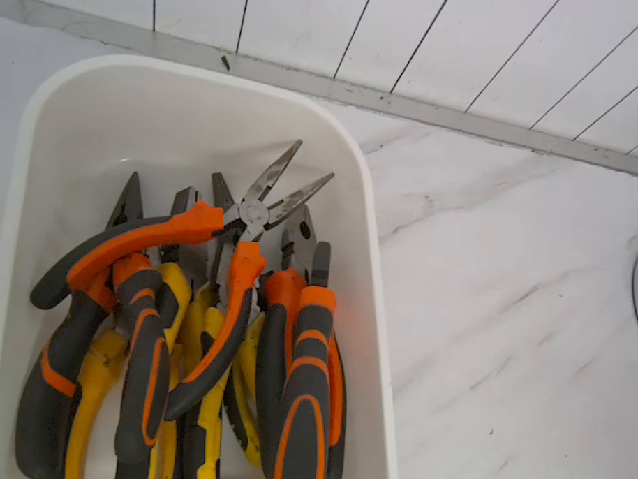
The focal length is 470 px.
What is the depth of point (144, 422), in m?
0.183
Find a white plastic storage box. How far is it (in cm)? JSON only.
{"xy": [173, 122], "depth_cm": 26.5}
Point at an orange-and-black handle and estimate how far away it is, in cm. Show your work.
Position in the image: (52, 381)
Edges: (27, 476), (86, 287)
Size in the image = √((86 - 27)² + (476 - 287)²) = 198 px
Physical size ≈ 7.9 cm
Distance = focal length × physical size / size in the image = 470 × 7.9 / 198 = 18.8 cm
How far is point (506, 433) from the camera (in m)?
0.329
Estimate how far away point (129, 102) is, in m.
0.246
